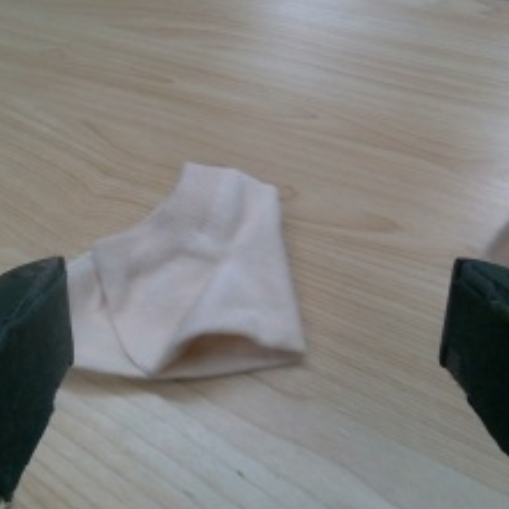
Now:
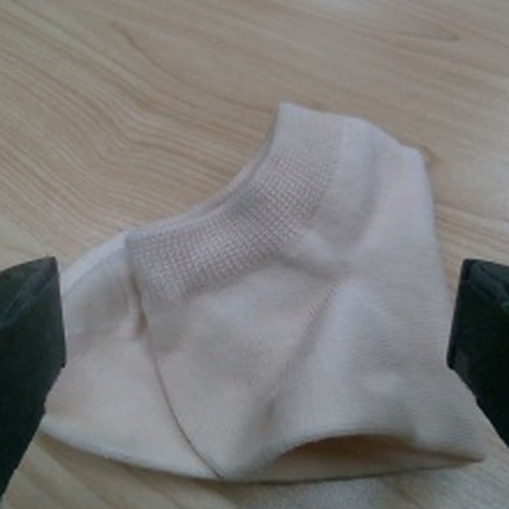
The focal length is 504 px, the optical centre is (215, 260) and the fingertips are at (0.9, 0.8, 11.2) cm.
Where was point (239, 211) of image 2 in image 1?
[159, 225]
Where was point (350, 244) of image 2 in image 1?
[227, 240]
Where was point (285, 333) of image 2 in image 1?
[188, 295]
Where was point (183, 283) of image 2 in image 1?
[127, 269]
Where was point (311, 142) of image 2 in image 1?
[202, 183]
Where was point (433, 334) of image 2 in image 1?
[276, 287]
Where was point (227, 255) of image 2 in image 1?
[152, 251]
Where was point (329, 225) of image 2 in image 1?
[213, 230]
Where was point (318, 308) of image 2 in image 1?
[208, 279]
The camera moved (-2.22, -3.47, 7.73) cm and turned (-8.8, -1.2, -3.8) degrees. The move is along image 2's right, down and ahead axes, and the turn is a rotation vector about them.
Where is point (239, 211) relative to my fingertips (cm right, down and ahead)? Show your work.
Same point in image 1: (159, 225)
Lens distortion: small
Without the rotation = (159, 225) rotated by (8.8, 1.2, 3.8) degrees = (174, 143)
Parallax in y = 143 - 211 = -68 px
Pixels from centre = 143 - 260 = -117 px
Depth = (focal length * move down - pixels from centre * move ahead) / parallax = (504 * (-3.47) - (-117) * 7.73) / (-68) = (-1748.88 - (-904.41)) / (-68) = -844.47 / (-68) = 12.4 cm
Right of the camera = (x - centre x) * depth / focal length = (239 - 215) * 12.4 / 504 = 0.6 cm
Down from the camera = (y - centre y) * depth / focal length = (211 - 260) * 12.4 / 504 = -1.2 cm
Offset = (right, down, depth) - fingertips = (0.6, -1.2, 12.4) - (0.9, 0.8, 11.2) = (-0.3, -2.0, 1.2) cm
Would the fingertips close on that exact spot? no
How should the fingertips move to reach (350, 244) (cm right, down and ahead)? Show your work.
Same point in image 1: (227, 240)
Lens distortion: small
Without the rotation = (227, 240) rotated by (8.8, 1.2, 3.8) degrees = (242, 163)
Parallax in x = 242 - 350 = -108 px
Pixels from centre = 242 - 215 = 27 px
Depth = (focal length * move right - pixels from centre * move ahead) / parallax = (504 * (-2.22) - 27 * 7.73) / (-108) = (-1118.88 - 208.71) / (-108) = -1327.59 / (-108) = 12.3 cm
Right of the camera = (x - centre x) * depth / focal length = (350 - 215) * 12.3 / 504 = 3.3 cm
Down from the camera = (y - centre y) * depth / focal length = (244 - 260) * 12.3 / 504 = -0.4 cm
Offset = (right, down, depth) - fingertips = (3.3, -0.4, 12.3) - (0.9, 0.8, 11.2) = (2.4, -1.2, 1.1) cm
Would the fingertips close on that exact spot? maybe
